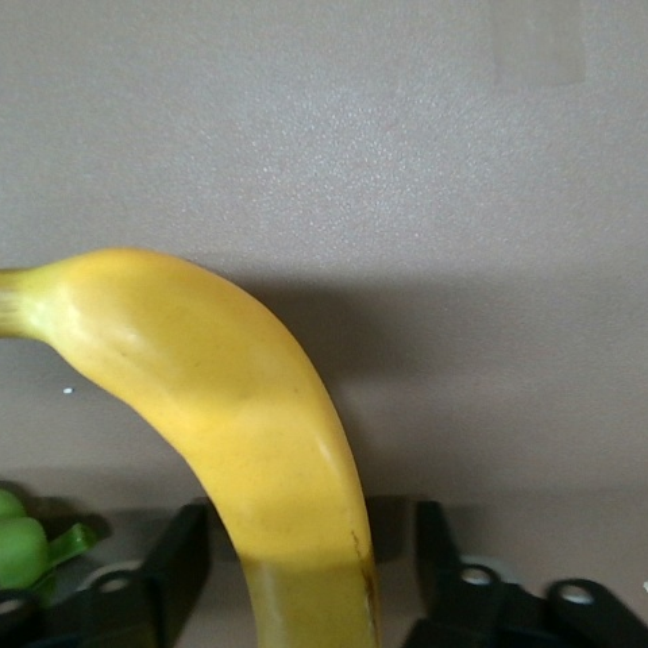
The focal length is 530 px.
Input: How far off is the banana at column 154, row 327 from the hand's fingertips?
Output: Looks like 8.6 centimetres.
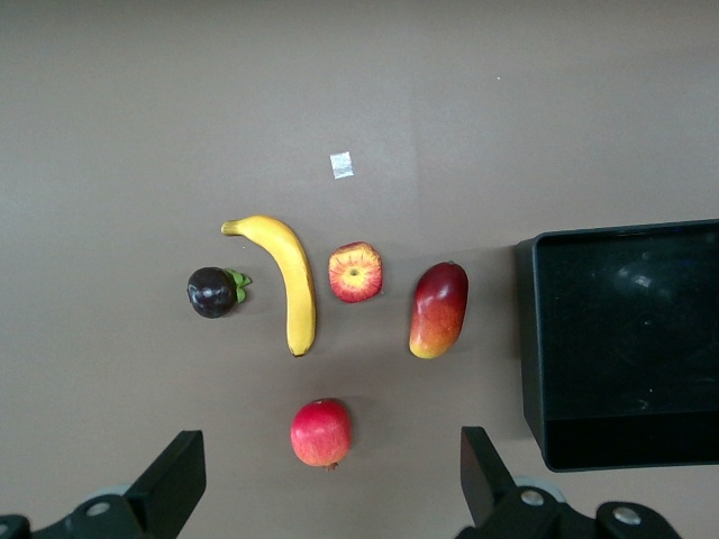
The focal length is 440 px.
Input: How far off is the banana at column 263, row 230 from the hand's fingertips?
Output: Looks like 39.0 centimetres.
